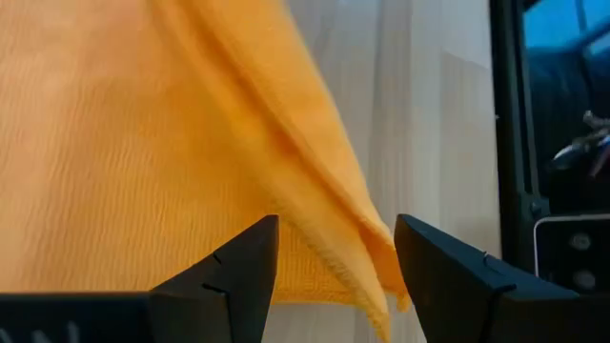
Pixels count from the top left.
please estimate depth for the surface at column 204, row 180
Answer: roughly 0.135 m
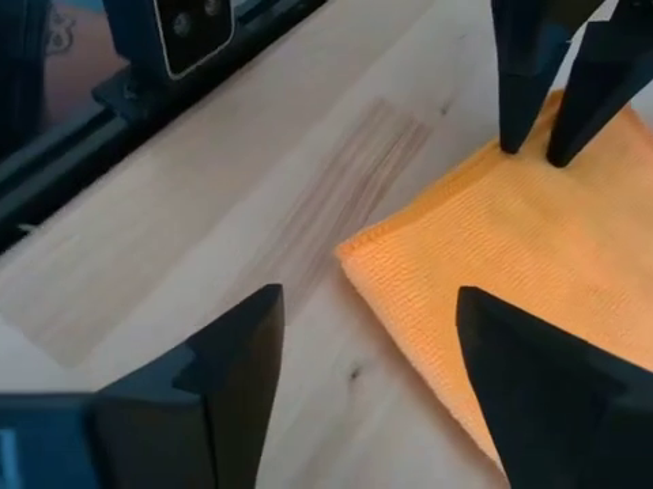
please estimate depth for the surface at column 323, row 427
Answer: roughly 0.145 m
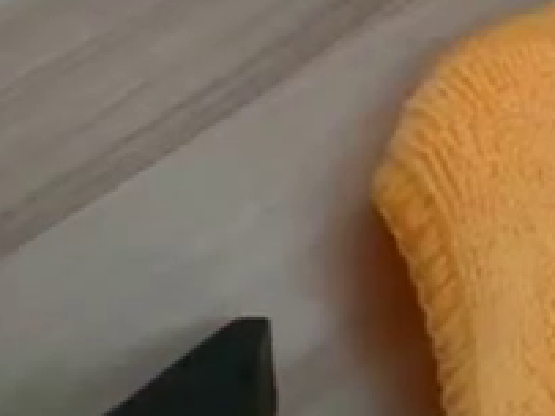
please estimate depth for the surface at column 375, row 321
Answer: roughly 0.119 m
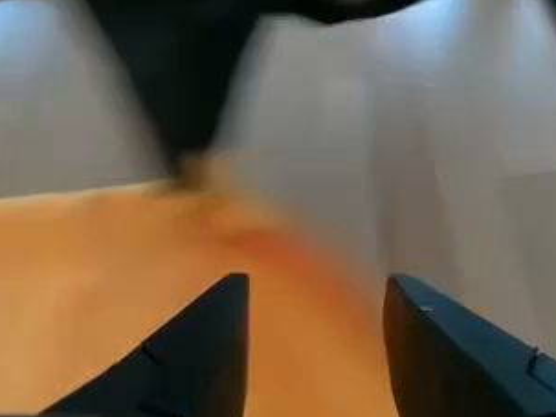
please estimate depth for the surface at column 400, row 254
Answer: roughly 0.222 m
